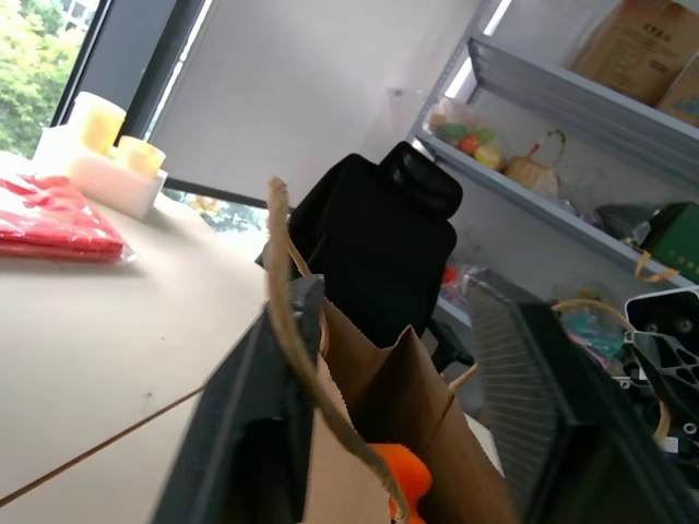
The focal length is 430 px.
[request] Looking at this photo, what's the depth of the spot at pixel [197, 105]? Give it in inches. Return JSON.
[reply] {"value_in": 36.9}
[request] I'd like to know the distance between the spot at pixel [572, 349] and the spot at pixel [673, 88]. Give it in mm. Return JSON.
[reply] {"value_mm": 1620}
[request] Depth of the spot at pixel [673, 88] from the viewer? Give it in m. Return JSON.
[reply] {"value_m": 1.276}
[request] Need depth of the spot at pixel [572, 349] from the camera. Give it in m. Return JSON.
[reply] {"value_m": 0.069}
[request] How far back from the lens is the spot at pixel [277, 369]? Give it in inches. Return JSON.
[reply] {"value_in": 2.6}
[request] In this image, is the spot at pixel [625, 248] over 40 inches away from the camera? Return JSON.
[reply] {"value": true}
